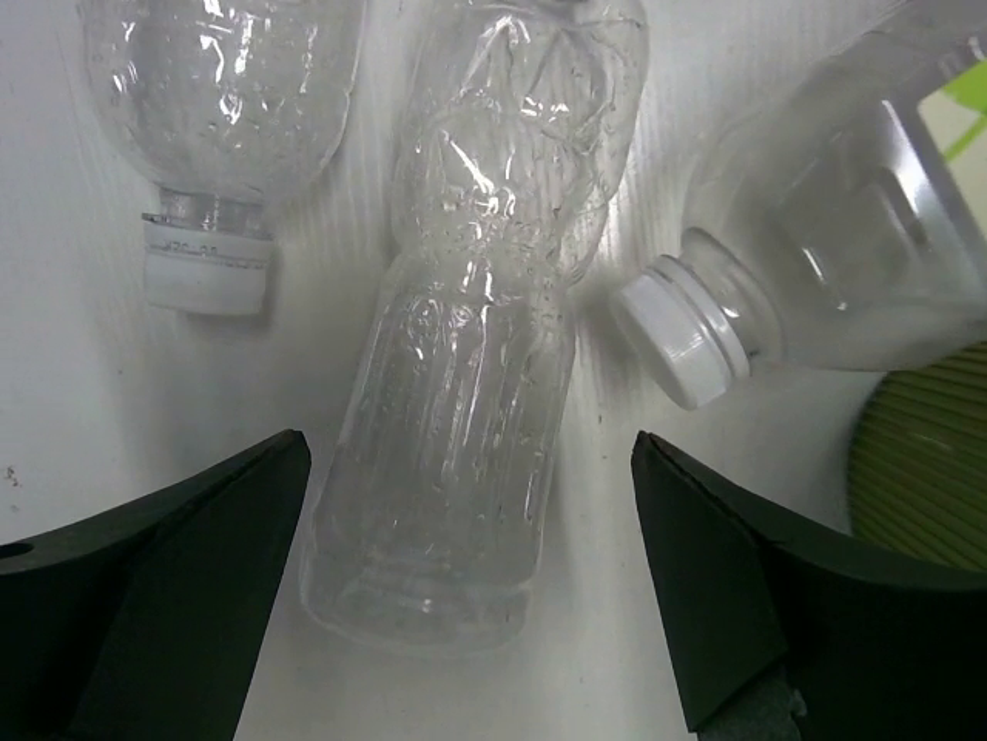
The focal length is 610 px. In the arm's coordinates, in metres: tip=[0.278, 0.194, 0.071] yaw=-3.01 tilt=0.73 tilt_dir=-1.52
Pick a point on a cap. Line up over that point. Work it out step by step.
Cap: at (687, 343)
Going straight down, the gripper lands at: (463, 399)
Offset right in the image ≈ 0.054 m
Offset up in the image ≈ 0.025 m
Image right, in the arm's axes = (cos(yaw), sin(yaw)) = (cos(-3.01), sin(-3.01)) = (-0.991, -0.131)
Image up, in the arm's axes = (-sin(yaw), cos(yaw)) = (0.131, -0.991)
Move = offset right × image right + offset up × image up = 0.054 × (-0.991, -0.131) + 0.025 × (0.131, -0.991) = (-0.050, -0.032) m
Goal = tip + move = (0.278, 0.194) + (-0.050, -0.032) = (0.228, 0.162) m
Distance to move = √((-0.050)² + (-0.032)²) = 0.059 m
Lined up to begin with (within 0.02 m)? 0.059 ≥ 0.02, so no
